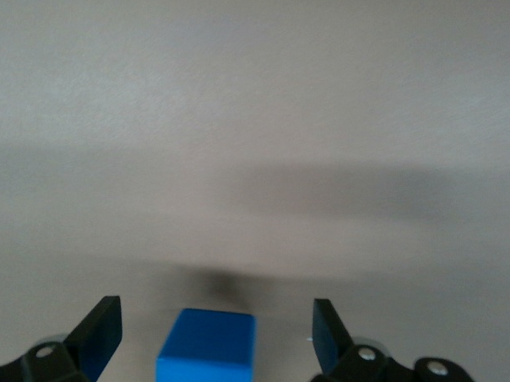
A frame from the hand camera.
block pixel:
(208, 347)
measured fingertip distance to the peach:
peach not found
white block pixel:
white block not found
